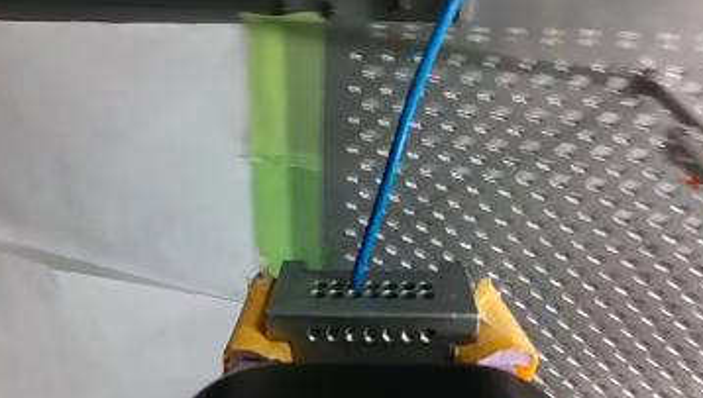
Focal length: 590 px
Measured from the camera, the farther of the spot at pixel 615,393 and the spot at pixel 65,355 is the spot at pixel 65,355.
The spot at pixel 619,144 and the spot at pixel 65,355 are 19.4 inches apart.
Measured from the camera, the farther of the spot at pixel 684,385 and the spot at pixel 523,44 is the spot at pixel 684,385.
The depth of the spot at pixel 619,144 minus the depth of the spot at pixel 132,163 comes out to -3.7 inches.
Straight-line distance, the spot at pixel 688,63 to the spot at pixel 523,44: 3.5 inches.
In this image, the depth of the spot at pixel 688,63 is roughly 12.6 inches.
